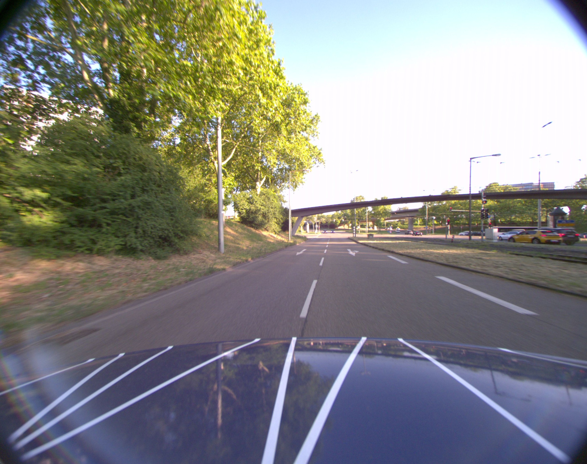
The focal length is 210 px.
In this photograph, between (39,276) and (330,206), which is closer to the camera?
(39,276)

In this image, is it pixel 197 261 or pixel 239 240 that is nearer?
pixel 197 261

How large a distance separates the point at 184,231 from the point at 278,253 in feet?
25.9

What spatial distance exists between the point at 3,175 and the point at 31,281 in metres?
3.80

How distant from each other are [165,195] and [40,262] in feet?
17.2

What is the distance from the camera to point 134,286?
6199 millimetres

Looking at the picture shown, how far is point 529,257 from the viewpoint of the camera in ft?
30.4

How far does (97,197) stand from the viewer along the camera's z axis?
23.7ft

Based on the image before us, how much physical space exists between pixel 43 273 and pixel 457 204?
9887 cm

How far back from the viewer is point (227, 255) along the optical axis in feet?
43.0

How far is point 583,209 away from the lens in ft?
190

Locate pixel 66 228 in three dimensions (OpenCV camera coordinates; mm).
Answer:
(-8608, -236, 7787)

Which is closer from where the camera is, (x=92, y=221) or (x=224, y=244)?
(x=92, y=221)

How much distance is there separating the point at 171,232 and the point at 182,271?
295 cm

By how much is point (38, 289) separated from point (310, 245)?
20.2 metres

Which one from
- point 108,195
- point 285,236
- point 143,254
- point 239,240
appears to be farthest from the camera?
point 285,236

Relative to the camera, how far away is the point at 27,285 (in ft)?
17.0

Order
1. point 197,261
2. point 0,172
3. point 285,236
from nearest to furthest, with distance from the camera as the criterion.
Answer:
1. point 0,172
2. point 197,261
3. point 285,236

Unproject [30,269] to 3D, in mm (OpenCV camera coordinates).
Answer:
(-7191, 960, 5616)

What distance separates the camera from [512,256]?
31.4 feet

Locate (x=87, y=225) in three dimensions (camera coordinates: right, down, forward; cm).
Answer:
(-737, -32, 734)

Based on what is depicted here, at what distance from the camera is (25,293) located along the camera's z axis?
4906 millimetres

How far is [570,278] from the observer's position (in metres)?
5.67
